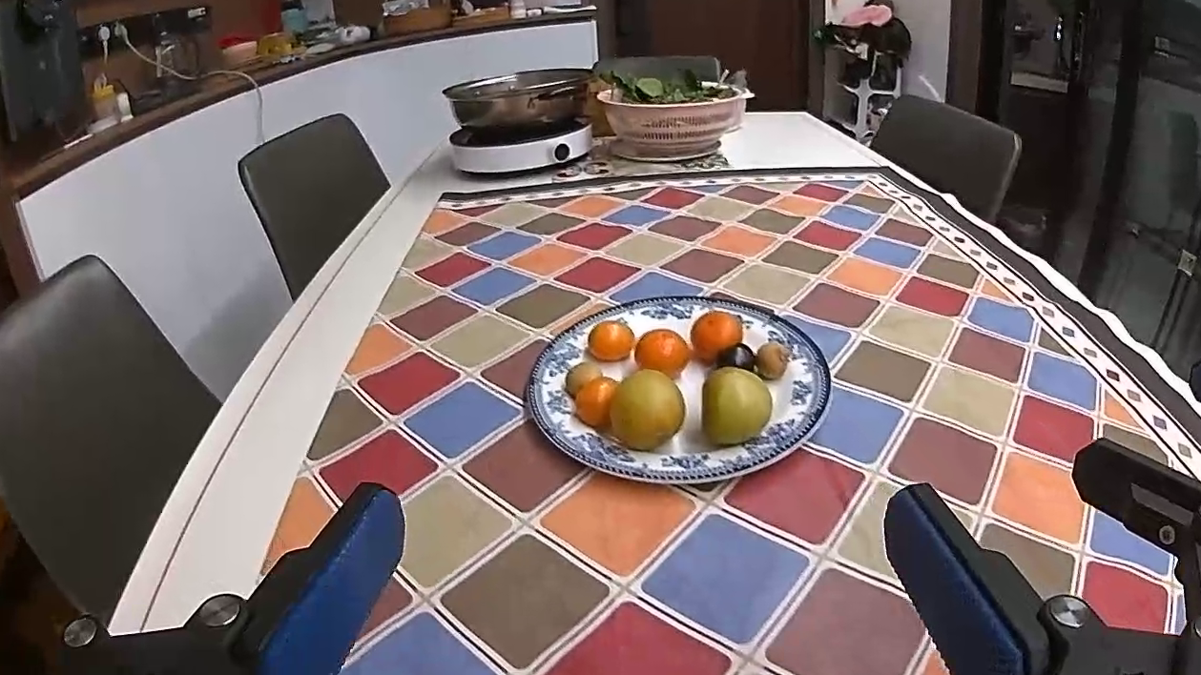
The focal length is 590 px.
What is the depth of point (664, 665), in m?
0.246
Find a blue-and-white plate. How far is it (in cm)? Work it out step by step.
Position in the image: (801, 395)
Endpoints: (526, 390), (830, 390)
Size in the image = 830 - 526 = 304 px
True size ~ 21.8 cm
Depth = focal length * true size / size in the image = 590 * 21.8 / 304 = 42.3 cm
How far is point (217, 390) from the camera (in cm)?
99.9
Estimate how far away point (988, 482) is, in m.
0.326
